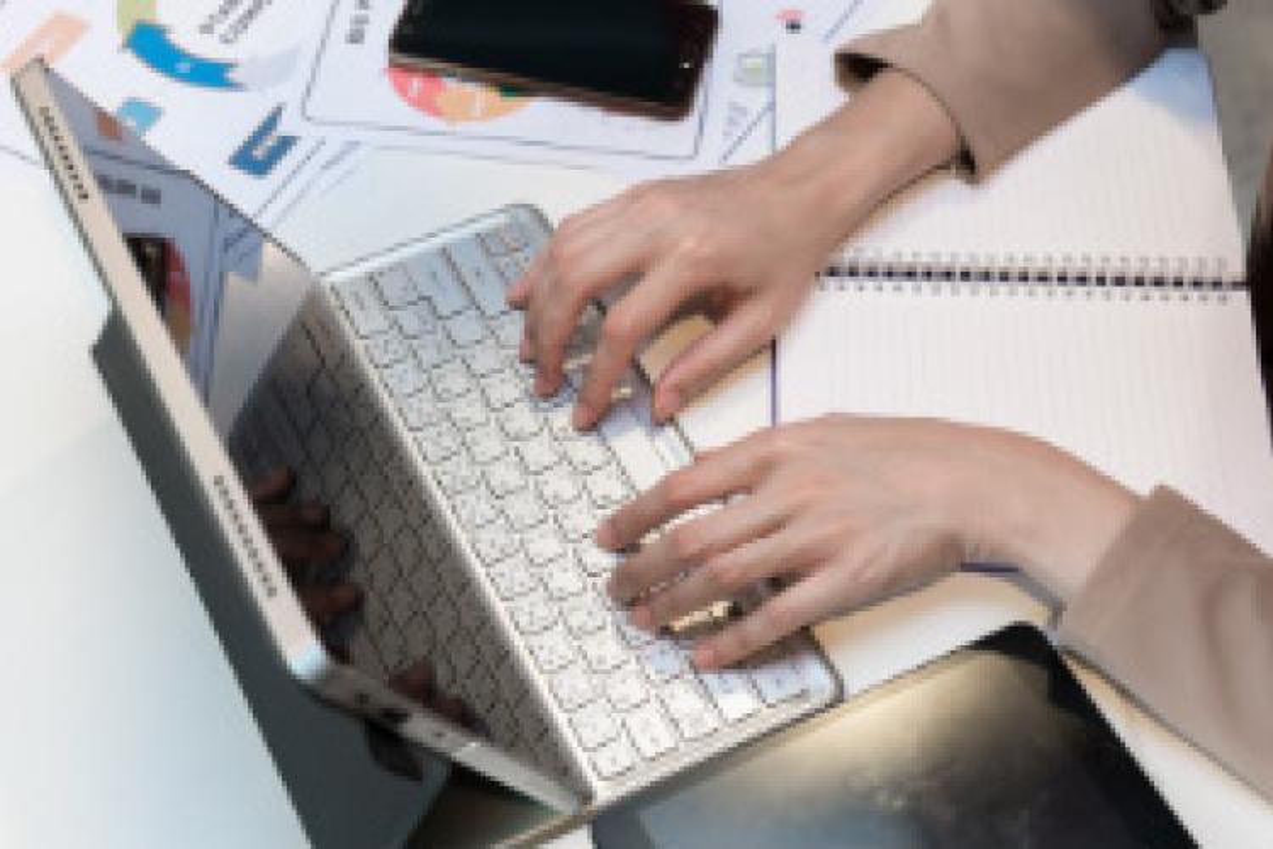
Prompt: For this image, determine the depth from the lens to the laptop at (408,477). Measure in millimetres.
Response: 760

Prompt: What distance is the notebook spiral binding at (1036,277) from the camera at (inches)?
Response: 31.7

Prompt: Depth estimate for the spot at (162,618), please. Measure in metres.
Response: 0.759

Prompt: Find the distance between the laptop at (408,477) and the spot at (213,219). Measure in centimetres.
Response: 11.3

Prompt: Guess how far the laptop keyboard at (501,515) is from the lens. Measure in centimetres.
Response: 75.3

